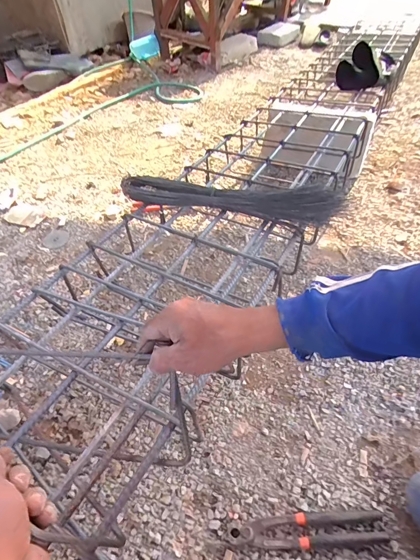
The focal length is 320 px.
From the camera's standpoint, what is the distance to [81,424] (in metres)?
0.59

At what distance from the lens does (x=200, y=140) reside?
1312mm

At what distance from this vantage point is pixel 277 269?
0.54 metres

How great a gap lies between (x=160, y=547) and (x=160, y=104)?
161.4 cm

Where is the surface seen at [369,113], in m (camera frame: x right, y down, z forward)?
(0.484, -0.505, 0.980)

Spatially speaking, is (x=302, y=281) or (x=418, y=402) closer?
(x=418, y=402)

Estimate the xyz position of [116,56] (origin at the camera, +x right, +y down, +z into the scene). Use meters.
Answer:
(-0.597, -1.429, 2.067)

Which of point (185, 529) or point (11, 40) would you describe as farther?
point (11, 40)

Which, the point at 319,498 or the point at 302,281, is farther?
the point at 302,281

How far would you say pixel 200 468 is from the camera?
20.96 inches

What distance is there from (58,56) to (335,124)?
180.2 cm

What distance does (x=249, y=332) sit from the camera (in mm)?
295

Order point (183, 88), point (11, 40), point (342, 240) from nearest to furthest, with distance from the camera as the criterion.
point (342, 240) < point (183, 88) < point (11, 40)

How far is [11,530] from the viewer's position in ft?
0.74

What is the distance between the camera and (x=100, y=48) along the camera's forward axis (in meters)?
2.18

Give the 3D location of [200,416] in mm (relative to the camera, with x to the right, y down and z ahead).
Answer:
(-18, 251, 590)

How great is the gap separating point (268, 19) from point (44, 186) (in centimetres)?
172.2

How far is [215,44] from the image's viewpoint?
1.60m

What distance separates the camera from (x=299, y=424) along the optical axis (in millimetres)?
581

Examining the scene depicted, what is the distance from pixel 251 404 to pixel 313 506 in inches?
7.13

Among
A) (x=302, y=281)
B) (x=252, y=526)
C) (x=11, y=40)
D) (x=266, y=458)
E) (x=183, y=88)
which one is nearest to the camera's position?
(x=252, y=526)

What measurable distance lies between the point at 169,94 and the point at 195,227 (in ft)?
3.16

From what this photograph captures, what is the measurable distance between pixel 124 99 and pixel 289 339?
5.588ft
